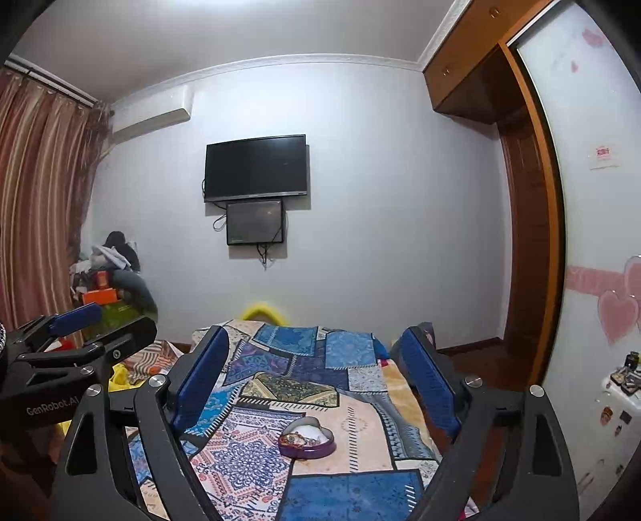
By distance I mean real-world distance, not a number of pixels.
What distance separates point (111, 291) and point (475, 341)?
289.1cm

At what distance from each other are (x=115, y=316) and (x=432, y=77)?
3.049 meters

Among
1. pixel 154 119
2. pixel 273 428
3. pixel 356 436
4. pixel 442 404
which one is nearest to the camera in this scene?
pixel 442 404

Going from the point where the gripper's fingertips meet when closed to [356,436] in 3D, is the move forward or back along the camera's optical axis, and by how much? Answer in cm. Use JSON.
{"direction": "forward", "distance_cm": 25.4}

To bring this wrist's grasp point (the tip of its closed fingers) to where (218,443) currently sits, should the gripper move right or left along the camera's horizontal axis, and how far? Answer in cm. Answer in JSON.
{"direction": "left", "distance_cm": 17.9}

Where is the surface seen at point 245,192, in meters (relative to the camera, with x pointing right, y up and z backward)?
(-0.443, 0.487, -1.574)

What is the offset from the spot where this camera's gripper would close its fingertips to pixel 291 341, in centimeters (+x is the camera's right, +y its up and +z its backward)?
(-8.8, -29.0, -89.1)

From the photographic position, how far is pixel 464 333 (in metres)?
1.745

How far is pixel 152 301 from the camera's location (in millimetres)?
1654

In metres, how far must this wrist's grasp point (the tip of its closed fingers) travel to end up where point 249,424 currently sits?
0.456

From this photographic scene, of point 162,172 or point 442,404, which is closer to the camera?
point 442,404

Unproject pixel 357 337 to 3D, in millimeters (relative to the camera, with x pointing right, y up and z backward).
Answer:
(189, -298, -975)

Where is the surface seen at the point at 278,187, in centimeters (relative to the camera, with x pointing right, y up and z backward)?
(-21.6, 50.9, -157.4)

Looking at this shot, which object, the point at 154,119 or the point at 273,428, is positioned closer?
the point at 273,428

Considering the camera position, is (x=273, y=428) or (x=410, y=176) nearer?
(x=273, y=428)

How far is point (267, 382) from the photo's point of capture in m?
0.582

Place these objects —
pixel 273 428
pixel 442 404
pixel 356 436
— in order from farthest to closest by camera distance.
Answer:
pixel 273 428 → pixel 356 436 → pixel 442 404

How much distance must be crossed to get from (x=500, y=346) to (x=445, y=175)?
1.587m

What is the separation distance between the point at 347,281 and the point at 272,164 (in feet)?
3.107

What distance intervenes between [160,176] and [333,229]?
143.7 cm

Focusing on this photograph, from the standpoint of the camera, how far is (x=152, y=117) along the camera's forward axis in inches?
56.66

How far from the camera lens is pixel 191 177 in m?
1.630

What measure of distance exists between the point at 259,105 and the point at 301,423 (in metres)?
1.957

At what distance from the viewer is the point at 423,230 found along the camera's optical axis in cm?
166.1

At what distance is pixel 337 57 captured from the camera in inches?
59.82

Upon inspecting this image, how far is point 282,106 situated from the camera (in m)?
1.582

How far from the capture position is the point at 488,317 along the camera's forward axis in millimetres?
1734
